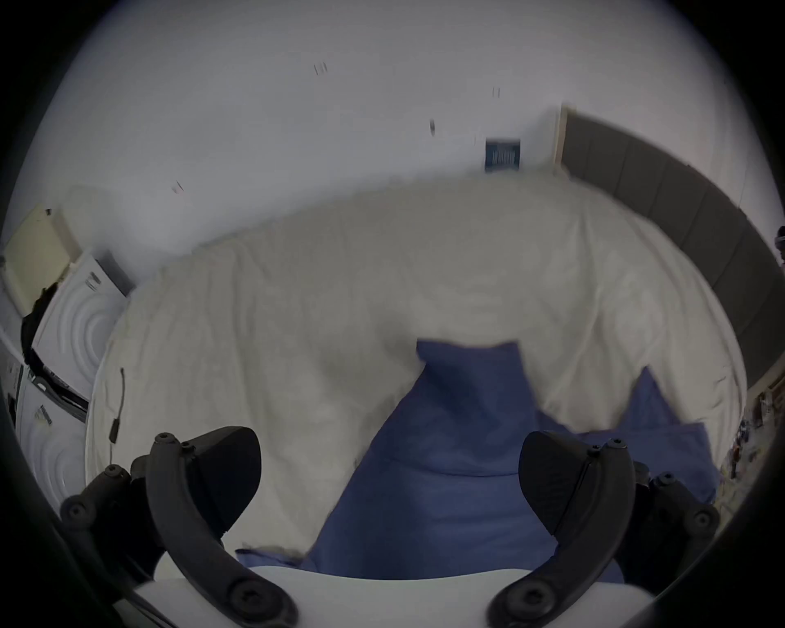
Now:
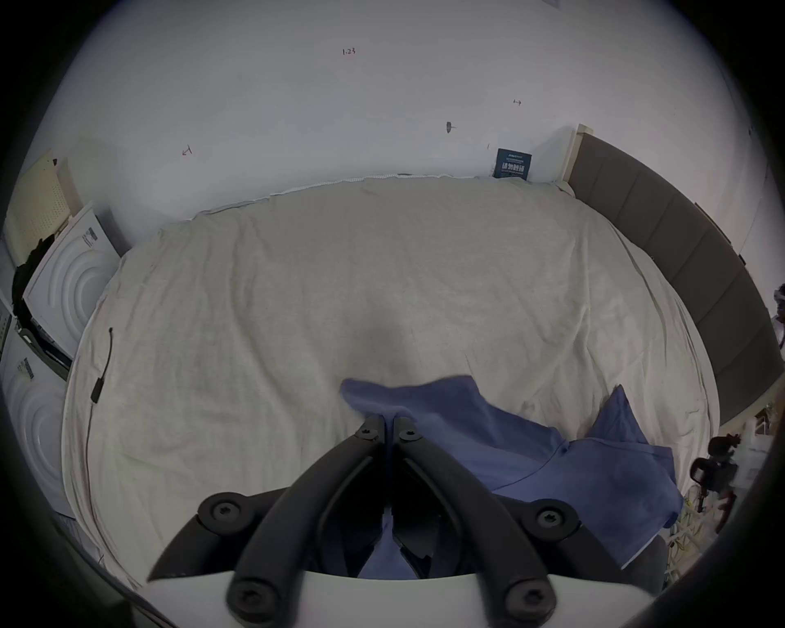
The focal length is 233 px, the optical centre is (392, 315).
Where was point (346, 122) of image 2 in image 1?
[329, 136]
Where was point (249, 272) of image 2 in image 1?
[249, 299]
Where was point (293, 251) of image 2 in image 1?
[291, 272]
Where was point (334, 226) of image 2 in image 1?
[330, 242]
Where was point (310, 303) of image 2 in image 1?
[312, 323]
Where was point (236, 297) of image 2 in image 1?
[238, 326]
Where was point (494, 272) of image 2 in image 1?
[500, 266]
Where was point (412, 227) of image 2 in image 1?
[409, 232]
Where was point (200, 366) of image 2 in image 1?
[209, 398]
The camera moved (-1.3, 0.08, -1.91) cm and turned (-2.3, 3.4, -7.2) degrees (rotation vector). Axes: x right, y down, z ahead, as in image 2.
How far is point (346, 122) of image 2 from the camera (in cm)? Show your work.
Same point in image 1: (329, 136)
Lens distortion: too large to triangulate
Depth by eye ≈ 59.3 cm
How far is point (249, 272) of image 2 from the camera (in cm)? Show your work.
Same point in image 1: (249, 299)
Lens distortion: too large to triangulate
Depth by eye ≈ 40.1 cm
